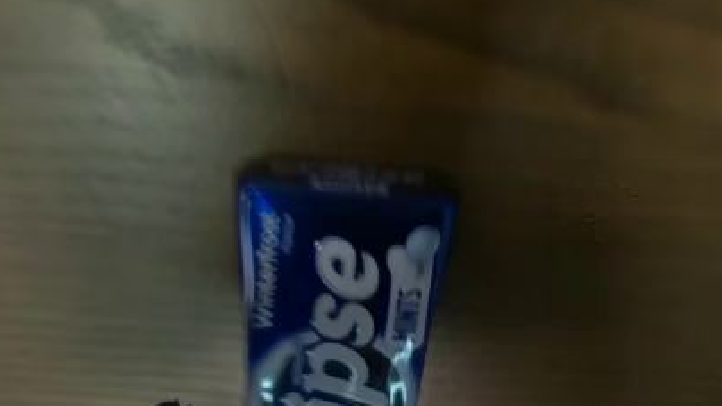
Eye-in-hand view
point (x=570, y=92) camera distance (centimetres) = 12
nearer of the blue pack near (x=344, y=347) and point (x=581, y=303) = blue pack near (x=344, y=347)
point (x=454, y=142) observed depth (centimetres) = 12
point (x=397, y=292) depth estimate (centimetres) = 11
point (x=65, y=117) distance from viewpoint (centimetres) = 12
